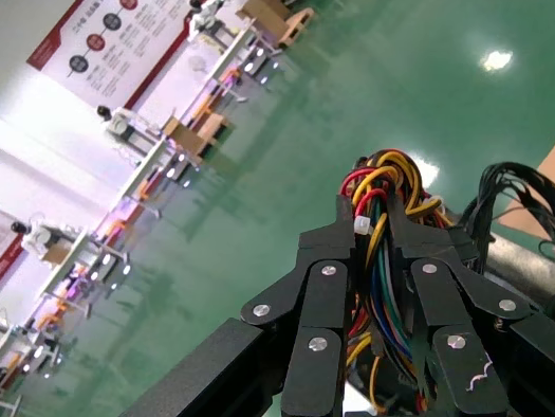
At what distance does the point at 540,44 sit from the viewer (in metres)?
2.35

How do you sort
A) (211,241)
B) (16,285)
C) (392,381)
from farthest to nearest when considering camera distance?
(16,285), (211,241), (392,381)

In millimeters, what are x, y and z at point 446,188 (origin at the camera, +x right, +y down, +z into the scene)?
(883, -102, 2312)

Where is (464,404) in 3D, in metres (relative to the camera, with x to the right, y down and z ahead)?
(0.032, 0.034, 0.076)

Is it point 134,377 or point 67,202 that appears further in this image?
point 67,202

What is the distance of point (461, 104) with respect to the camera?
2575 mm

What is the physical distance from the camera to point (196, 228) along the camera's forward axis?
4.78 metres

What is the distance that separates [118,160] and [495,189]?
6704 millimetres

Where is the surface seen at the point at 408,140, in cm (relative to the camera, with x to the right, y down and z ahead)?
(81.5, -42.3, 277.5)

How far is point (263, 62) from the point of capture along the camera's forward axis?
6.42m

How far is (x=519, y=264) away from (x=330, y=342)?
413 millimetres

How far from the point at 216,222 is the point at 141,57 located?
3521mm

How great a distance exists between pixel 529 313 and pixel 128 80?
7.30 m

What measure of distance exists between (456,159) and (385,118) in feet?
2.82

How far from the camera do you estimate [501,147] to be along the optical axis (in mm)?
2180

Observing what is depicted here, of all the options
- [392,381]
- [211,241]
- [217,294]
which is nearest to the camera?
[392,381]

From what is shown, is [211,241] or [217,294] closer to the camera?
[217,294]

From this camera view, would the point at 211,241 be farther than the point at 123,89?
No

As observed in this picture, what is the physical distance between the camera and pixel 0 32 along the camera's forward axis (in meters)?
6.13

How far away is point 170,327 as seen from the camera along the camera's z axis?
411.3cm

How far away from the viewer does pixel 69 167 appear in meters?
6.47

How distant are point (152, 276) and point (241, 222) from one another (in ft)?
4.28

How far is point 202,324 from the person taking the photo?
3.78 m
